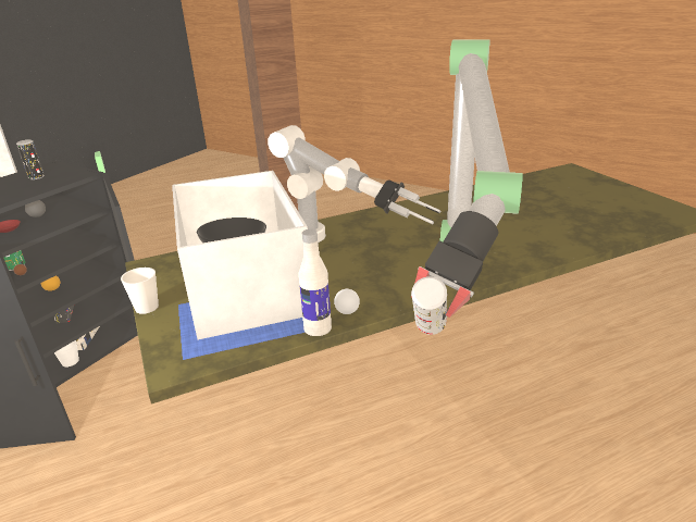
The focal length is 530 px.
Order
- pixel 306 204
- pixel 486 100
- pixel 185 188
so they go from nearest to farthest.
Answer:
1. pixel 486 100
2. pixel 185 188
3. pixel 306 204

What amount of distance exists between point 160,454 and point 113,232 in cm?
87.9

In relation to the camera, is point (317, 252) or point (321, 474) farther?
point (321, 474)

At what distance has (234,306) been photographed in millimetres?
1124

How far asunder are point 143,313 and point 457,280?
762 mm

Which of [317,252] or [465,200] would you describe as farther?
[465,200]

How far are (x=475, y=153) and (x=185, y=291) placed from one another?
30.34 inches

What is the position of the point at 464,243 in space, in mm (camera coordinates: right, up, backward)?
(188, 29, -853)

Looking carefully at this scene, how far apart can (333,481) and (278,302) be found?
27.99 inches

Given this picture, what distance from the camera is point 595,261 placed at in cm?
139.3

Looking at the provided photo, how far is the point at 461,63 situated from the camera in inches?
43.07

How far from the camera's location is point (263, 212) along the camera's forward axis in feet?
4.761

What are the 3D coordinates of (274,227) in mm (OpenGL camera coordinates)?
(-205, 93, -1482)

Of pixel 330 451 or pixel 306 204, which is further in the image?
pixel 330 451

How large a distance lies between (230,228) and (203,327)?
1.042 feet

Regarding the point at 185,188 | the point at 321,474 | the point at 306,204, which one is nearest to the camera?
the point at 185,188

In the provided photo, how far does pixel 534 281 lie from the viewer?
1.324 metres

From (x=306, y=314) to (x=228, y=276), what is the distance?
178mm

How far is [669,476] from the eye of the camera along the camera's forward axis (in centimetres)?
153.9

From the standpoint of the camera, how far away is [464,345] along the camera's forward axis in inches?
83.05

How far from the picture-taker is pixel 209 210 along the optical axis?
1.401m

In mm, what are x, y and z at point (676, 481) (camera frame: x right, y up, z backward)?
(947, -634, -1525)

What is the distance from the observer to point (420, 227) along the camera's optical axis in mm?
1573
